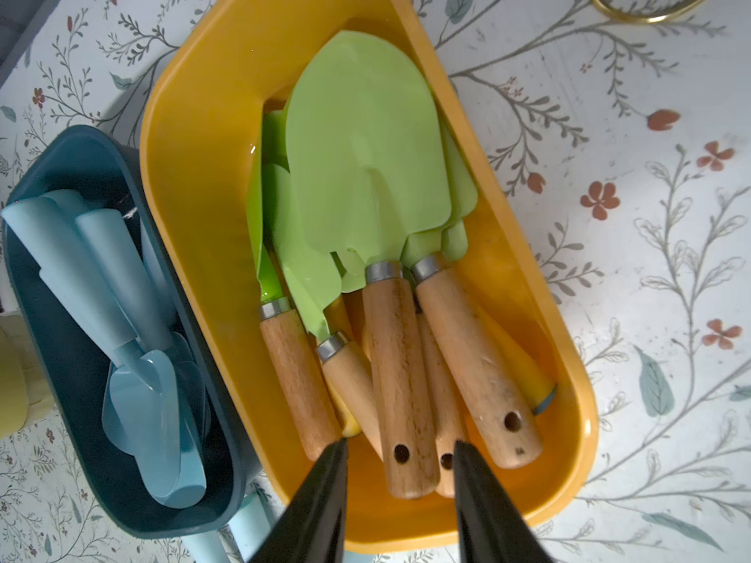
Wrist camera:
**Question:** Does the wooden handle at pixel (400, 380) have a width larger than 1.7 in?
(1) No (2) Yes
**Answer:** 1

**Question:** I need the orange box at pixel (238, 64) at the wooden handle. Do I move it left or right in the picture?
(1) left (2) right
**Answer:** 2

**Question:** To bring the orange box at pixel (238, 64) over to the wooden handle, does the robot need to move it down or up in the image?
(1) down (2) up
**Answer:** 1

